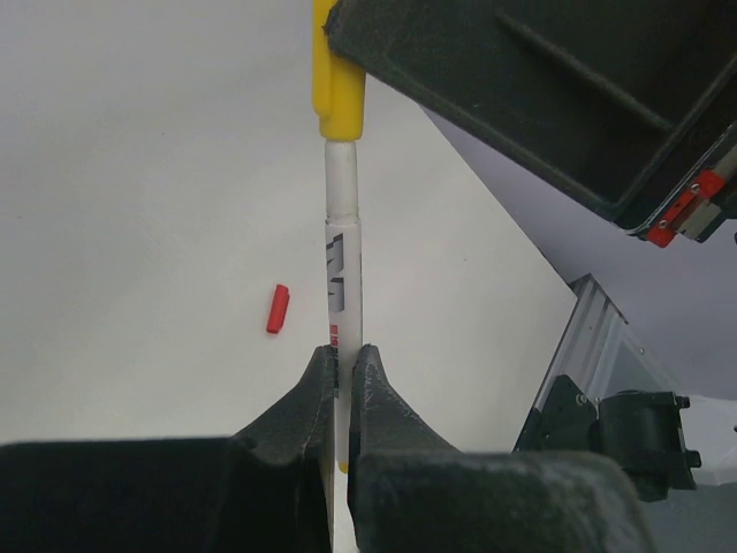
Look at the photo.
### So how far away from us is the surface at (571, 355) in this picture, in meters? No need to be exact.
0.58

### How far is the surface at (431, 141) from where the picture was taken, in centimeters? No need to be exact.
60

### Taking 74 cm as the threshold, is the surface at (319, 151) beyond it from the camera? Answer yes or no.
no

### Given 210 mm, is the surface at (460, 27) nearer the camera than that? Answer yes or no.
yes

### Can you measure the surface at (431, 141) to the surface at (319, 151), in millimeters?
186

